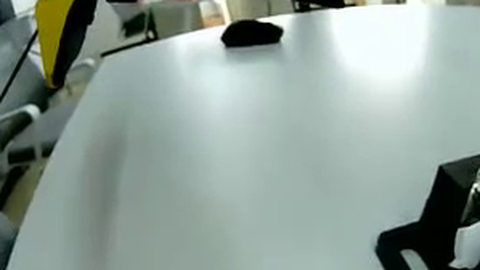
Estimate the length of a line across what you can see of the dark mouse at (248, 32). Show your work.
Actual size ≈ 9.0 cm
Edges: (221, 34), (281, 30)
Size in the image = √((281 - 221)² + (34 - 30)²) = 60 px
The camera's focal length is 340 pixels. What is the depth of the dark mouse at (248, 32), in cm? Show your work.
Distance = focal length · actual size / size in the image = 340 · 9.0 / 60 = 51.0 cm
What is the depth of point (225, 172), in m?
0.226
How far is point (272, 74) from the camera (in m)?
0.369
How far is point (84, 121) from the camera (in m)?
0.342
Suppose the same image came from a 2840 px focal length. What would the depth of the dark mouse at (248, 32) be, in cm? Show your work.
Distance = focal length · actual size / size in the image = 2840 · 9.0 / 60 = 426.0 cm
